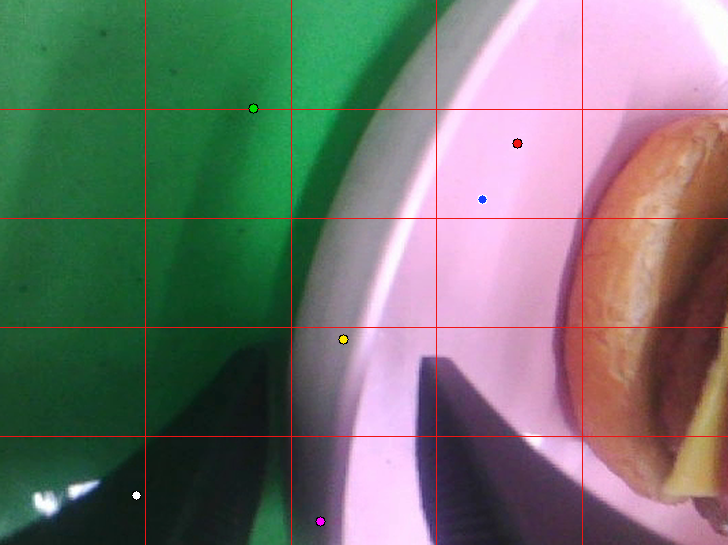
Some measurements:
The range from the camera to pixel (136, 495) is 7.2 cm.
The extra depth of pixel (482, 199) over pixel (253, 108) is 3.0 cm.
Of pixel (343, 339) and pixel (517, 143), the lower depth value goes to pixel (343, 339).
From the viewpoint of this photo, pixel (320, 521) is 10.1 cm away.
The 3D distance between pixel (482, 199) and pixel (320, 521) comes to 6.9 cm.
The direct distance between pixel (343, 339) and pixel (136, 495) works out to 3.5 cm.
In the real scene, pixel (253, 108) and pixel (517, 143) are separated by 5.9 cm, point to point.
